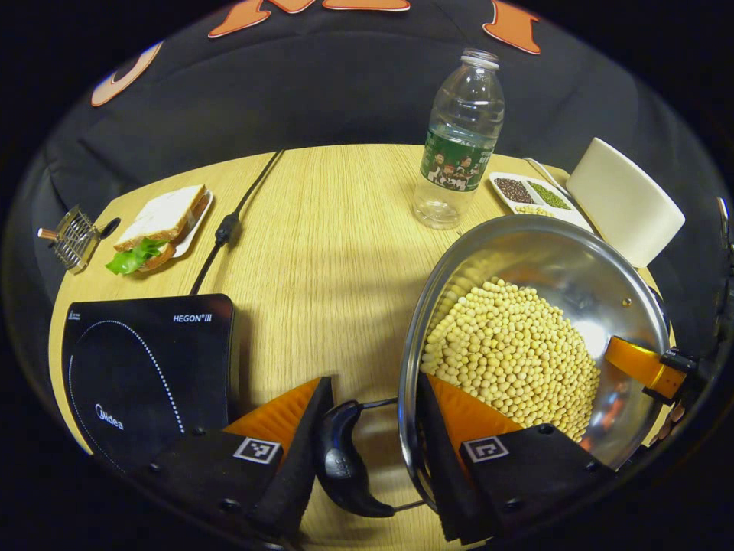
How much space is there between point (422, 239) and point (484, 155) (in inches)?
4.52

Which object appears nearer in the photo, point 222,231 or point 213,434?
point 213,434

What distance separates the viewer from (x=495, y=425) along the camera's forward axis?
0.237ft

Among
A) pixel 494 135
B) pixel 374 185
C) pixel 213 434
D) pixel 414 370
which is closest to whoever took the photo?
pixel 213 434

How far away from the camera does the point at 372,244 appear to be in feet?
0.776

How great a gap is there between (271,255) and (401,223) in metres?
0.140

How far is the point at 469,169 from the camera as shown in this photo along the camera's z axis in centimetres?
18.4

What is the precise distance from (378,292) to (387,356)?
61 mm

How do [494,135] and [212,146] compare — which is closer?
[494,135]

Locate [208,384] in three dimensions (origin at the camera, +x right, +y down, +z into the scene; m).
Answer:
(-0.091, 0.070, 0.105)

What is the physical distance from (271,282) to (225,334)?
3.34 inches

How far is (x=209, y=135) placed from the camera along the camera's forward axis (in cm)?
33.9

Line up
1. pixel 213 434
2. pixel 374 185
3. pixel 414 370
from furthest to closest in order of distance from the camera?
1. pixel 374 185
2. pixel 414 370
3. pixel 213 434

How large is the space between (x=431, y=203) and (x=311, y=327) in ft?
0.574

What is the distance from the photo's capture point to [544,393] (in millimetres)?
128

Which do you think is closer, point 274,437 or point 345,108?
point 274,437

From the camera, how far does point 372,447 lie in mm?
125

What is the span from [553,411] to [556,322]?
0.299 feet

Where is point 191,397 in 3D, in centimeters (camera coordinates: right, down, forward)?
(-10.2, 8.0, 9.8)

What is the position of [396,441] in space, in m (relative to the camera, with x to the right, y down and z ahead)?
(0.020, 0.127, 0.128)

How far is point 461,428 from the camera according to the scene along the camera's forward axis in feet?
0.244

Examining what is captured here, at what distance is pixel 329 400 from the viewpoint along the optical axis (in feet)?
0.400

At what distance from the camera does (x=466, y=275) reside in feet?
0.538
